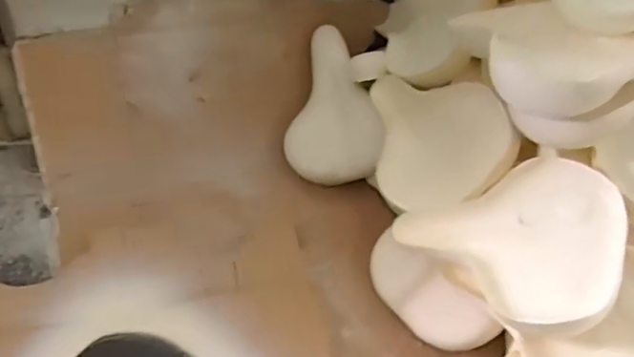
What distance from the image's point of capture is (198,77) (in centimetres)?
92.8

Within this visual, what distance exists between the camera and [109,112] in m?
0.873

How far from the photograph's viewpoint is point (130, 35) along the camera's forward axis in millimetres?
853

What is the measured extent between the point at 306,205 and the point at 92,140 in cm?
33.9

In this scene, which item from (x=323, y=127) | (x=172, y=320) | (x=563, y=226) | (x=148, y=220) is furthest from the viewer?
(x=323, y=127)

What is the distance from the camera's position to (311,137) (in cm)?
94.8

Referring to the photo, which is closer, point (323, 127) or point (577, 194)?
point (577, 194)

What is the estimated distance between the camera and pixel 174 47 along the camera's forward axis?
2.928 ft

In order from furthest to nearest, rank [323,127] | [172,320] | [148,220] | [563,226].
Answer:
[323,127]
[148,220]
[172,320]
[563,226]

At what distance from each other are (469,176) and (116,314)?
481mm

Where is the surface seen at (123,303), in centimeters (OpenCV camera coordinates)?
(-25.1, 16.2, 75.5)

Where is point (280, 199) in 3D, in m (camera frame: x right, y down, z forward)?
(-0.059, 0.035, 0.936)

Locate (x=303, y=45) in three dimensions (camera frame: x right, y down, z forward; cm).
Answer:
(-2.4, -22.8, 99.6)

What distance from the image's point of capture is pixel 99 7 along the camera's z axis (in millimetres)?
816

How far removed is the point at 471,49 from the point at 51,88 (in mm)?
587

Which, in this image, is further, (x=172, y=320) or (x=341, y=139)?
(x=341, y=139)

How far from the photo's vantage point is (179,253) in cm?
81.6

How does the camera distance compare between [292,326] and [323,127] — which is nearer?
[292,326]

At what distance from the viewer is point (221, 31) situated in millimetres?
921

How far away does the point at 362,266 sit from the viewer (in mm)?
843

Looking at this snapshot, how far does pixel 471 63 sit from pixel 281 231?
37.2cm

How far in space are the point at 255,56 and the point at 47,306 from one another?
49.1 centimetres

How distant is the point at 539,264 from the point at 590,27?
0.891 feet
